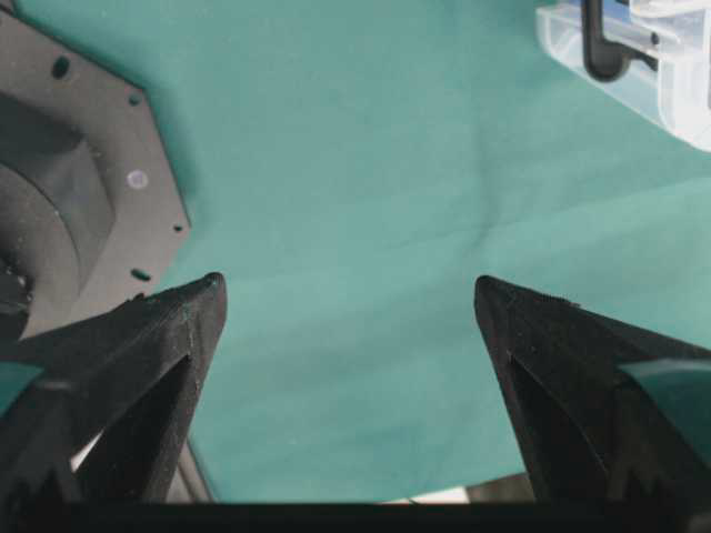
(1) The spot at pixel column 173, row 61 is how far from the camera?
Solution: 39 cm.
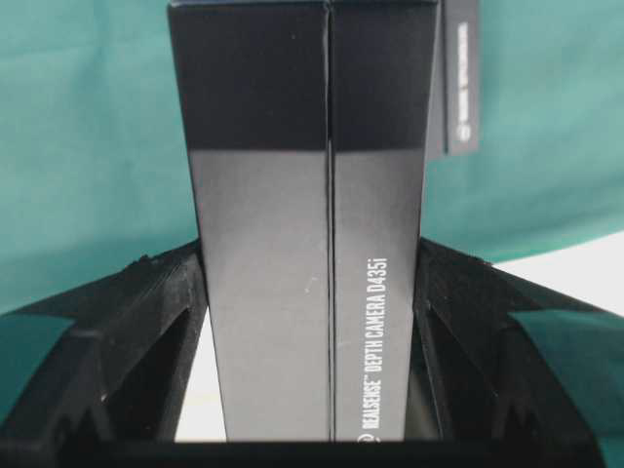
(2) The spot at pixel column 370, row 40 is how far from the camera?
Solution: 13 cm.
